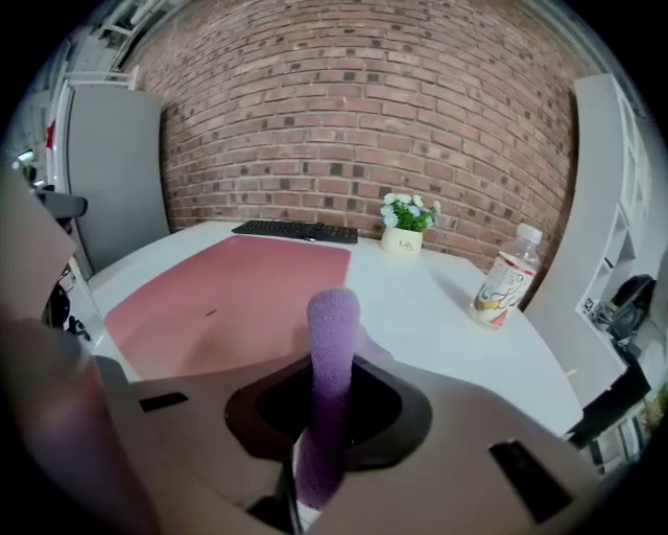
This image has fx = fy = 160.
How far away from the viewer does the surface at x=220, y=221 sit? About 65.3 centimetres.
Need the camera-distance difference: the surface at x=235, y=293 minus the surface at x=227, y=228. Depth difference is -31.4 centimetres.
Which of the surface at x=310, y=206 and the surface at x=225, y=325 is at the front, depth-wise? the surface at x=225, y=325
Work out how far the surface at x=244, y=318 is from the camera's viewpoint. I'd say 19.7 centimetres.
